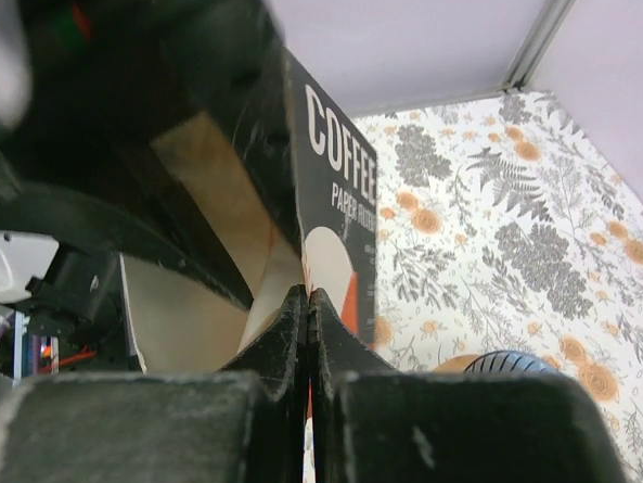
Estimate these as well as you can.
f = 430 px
Which is the more distant of the spot at [435, 243] and the spot at [92, 190]? Answer: spot at [435, 243]
In this image, which is closer: the spot at [117, 180] or the spot at [26, 375]? Answer: spot at [117, 180]
How far from the camera would you say the spot at [60, 167] is, in m? Answer: 0.105
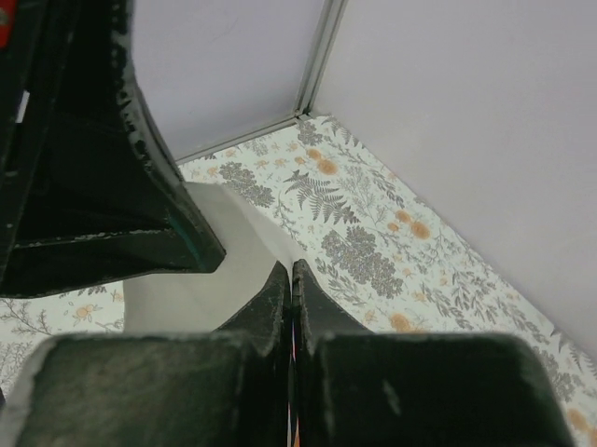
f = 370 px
Which is the more distant of the spot at [432, 131] and the spot at [281, 126]? Answer: spot at [281, 126]
In this image, which is closer: the spot at [253, 21] or the spot at [70, 314]? Answer: spot at [70, 314]
How far from the camera would you say the spot at [174, 43] is, in m? Answer: 0.536
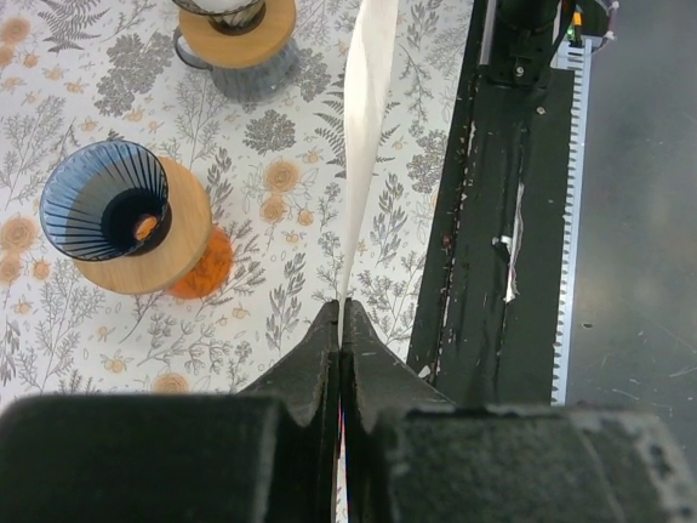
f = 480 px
How far from the camera would you say the spot at [501, 11] is, in m? Answer: 0.558
